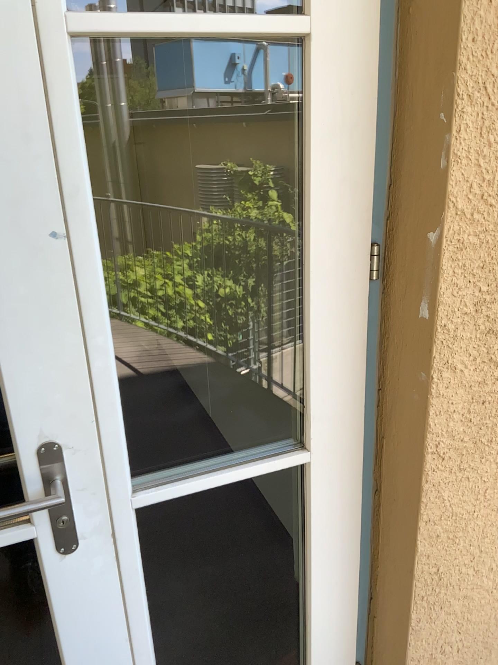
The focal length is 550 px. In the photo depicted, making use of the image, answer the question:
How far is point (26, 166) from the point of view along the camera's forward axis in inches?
31.0

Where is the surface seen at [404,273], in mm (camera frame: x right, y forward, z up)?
(286, 1013, 96)

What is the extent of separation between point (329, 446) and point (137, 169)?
3.17m

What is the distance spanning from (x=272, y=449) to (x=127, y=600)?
0.41 meters

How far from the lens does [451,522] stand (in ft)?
3.76

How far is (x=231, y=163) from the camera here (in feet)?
6.97

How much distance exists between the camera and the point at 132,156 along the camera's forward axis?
151 inches

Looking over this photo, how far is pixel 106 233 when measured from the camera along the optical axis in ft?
12.6

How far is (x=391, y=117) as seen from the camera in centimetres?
99

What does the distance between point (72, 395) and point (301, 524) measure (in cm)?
64

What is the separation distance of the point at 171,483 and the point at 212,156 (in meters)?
1.62

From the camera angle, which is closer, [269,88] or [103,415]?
[103,415]

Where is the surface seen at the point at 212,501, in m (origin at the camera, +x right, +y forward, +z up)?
(-0.15, 2.41, -0.76)

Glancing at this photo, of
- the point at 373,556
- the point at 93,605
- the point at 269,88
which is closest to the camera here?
the point at 93,605

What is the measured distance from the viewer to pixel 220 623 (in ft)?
6.03

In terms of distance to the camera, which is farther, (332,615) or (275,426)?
(275,426)

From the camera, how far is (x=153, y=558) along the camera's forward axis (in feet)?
7.00

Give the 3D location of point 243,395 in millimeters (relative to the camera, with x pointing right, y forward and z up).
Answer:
(-17, 2355, -295)

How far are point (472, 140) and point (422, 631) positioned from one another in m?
1.03

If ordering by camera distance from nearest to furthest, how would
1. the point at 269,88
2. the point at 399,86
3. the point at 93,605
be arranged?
the point at 399,86, the point at 93,605, the point at 269,88

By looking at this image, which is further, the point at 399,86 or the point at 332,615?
the point at 332,615

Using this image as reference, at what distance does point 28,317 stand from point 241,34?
0.55m

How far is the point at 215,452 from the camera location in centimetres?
293
